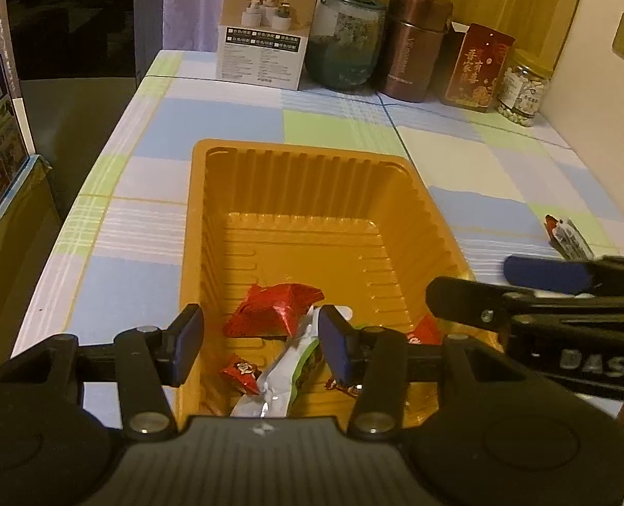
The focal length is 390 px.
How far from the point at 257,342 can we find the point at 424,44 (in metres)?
0.545

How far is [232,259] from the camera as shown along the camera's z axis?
1.052 feet

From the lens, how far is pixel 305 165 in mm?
345

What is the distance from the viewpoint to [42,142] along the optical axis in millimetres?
758

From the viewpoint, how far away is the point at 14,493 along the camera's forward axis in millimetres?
35

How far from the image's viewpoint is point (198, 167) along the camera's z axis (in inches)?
11.41

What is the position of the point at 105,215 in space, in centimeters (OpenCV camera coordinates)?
(-19.2, -3.3, 32.0)

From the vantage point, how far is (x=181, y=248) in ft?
1.044

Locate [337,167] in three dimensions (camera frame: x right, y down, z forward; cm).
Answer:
(2.4, -8.0, 35.3)

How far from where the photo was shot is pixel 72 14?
0.548 m

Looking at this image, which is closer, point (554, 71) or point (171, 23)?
point (554, 71)

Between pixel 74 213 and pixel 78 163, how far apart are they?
651mm

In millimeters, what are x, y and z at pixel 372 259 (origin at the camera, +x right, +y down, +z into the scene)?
(57, 6, 361)

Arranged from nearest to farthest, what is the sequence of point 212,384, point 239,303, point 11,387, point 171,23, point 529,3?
point 11,387
point 212,384
point 239,303
point 529,3
point 171,23

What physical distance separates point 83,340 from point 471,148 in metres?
0.575

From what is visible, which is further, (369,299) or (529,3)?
(529,3)

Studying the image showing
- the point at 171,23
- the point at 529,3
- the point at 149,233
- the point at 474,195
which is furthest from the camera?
the point at 171,23

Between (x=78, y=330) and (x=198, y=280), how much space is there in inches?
4.46

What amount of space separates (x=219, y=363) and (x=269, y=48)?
1.501ft

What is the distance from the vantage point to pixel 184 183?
0.372m

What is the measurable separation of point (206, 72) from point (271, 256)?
0.385 meters

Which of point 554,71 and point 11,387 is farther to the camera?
point 554,71

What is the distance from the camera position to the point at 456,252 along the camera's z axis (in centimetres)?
29.7
